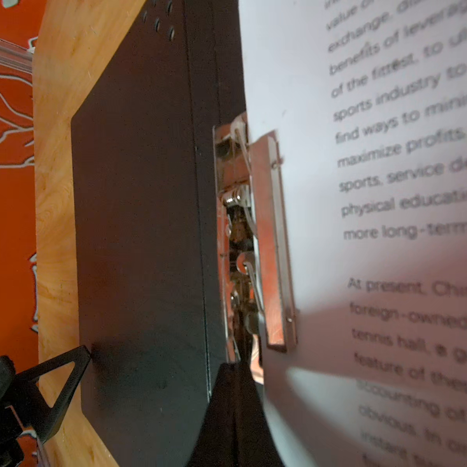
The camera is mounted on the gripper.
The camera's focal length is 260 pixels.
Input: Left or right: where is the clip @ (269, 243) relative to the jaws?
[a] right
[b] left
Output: a
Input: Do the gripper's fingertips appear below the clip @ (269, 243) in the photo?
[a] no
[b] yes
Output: b
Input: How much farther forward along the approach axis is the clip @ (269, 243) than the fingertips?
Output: 1.9 cm.
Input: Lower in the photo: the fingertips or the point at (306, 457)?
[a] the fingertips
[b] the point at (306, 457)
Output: b
